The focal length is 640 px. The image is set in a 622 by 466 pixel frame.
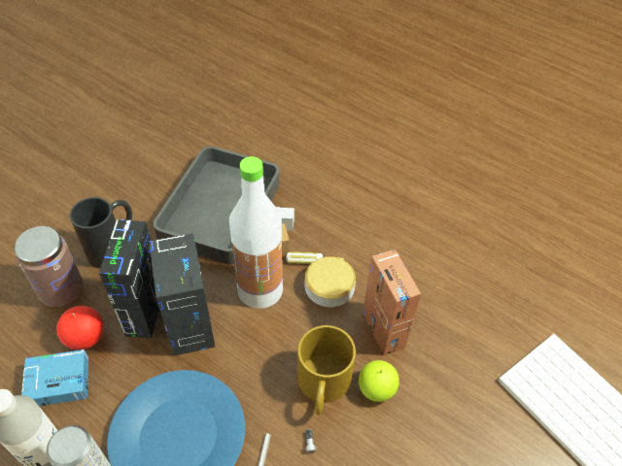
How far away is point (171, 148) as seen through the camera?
128.8 cm

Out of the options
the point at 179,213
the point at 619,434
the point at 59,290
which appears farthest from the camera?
the point at 179,213

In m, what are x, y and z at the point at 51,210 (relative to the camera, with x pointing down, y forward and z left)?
(-0.042, 1.181, 0.476)

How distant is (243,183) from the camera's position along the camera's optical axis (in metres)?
0.864

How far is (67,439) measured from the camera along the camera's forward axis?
0.786 meters

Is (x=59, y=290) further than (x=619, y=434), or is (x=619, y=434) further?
(x=59, y=290)

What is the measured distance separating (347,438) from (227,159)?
584mm

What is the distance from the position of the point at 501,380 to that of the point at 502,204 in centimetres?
37.6

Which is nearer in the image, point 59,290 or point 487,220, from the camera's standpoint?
point 59,290

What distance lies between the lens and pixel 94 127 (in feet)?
4.327

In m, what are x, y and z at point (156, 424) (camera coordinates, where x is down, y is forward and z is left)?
(0.278, 0.932, 0.223)

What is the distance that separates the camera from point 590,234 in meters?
1.175

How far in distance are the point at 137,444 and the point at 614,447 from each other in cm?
68.4

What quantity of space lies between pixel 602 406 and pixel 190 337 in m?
0.628

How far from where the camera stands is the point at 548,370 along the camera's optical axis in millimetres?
984

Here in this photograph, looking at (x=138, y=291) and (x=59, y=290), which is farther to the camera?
(x=59, y=290)

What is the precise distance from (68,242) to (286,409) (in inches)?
19.56

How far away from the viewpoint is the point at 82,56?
57.52 inches

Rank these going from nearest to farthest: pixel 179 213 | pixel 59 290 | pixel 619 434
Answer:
pixel 619 434, pixel 59 290, pixel 179 213

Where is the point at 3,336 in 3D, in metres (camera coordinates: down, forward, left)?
(0.163, 1.020, 0.485)

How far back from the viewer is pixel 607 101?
1.412 m

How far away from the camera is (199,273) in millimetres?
896

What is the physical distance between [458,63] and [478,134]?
9.41 inches
